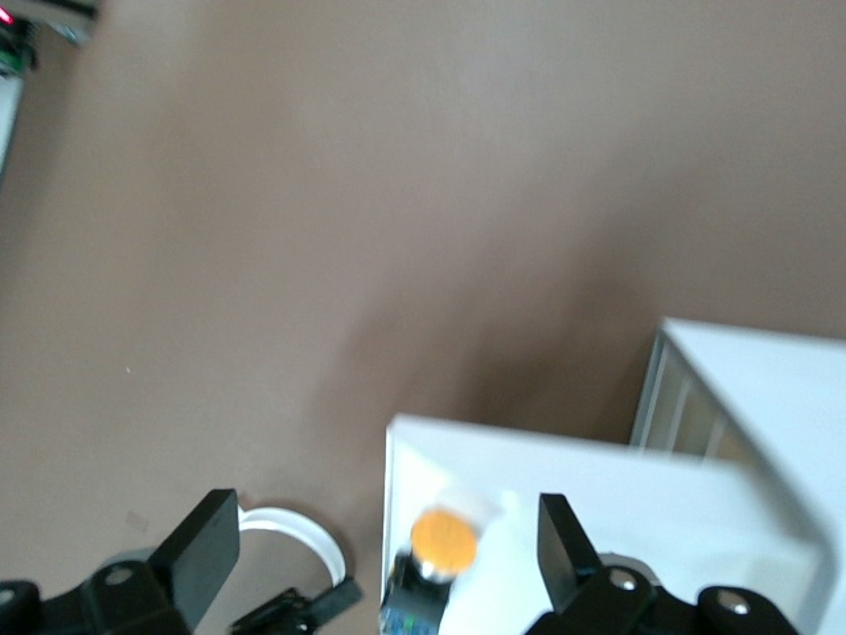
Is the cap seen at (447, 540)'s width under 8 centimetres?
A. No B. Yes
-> B
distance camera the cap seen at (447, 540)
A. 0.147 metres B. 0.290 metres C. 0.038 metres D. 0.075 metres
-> B
